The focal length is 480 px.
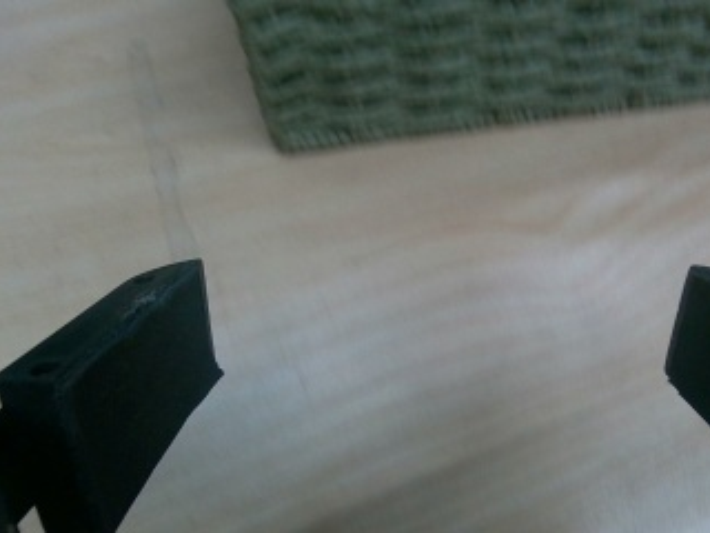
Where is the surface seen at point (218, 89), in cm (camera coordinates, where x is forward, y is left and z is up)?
(21.7, 5.9, 7.8)

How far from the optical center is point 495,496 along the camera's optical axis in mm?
123

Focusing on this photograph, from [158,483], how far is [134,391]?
0.252ft

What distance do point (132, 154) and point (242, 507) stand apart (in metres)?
0.143

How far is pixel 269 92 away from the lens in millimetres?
168

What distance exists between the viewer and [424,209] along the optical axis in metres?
0.173

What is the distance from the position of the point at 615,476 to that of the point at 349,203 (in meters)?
0.120

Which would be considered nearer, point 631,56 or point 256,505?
point 256,505

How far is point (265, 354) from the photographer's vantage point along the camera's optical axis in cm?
15.0

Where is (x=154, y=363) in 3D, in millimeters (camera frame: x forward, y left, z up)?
(76, 30, -15)

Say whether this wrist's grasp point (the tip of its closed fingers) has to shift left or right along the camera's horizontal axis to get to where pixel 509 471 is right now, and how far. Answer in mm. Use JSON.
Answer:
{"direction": "right", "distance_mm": 22}

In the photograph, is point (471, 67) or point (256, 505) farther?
point (471, 67)

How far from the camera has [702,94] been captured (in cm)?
18.7

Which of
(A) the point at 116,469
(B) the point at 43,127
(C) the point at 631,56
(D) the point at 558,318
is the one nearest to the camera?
(A) the point at 116,469

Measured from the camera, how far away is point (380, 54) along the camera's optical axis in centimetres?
16.0

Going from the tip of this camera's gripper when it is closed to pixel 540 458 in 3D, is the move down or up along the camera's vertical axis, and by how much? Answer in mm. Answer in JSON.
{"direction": "down", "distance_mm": 45}

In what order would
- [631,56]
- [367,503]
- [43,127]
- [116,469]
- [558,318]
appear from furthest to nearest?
[43,127] > [631,56] > [558,318] > [367,503] > [116,469]

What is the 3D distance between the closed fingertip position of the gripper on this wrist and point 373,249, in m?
0.057

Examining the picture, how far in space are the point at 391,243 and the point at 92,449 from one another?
0.118 m

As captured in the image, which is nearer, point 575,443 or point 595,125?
point 575,443

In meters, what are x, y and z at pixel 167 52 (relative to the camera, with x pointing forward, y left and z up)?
(0.234, 0.088, 0.101)

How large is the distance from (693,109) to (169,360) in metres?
0.218

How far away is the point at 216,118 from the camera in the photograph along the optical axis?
207 mm

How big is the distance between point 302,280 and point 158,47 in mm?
151

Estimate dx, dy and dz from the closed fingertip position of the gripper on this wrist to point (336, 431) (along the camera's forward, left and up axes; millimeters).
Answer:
(24, 24, -39)

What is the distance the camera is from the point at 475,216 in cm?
17.0

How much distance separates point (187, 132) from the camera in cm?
20.4
